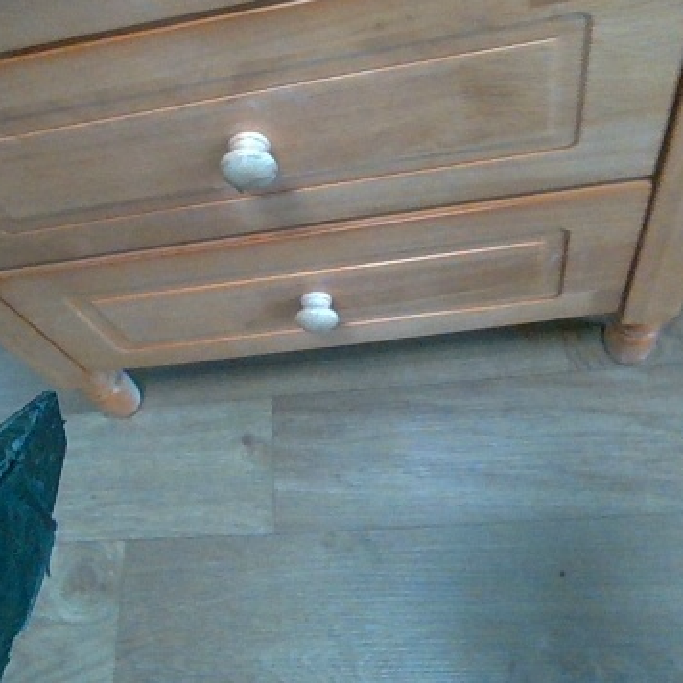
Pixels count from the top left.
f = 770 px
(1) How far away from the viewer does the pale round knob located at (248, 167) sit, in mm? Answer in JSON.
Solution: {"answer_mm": 321}
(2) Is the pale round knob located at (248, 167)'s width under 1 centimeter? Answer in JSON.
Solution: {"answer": false}
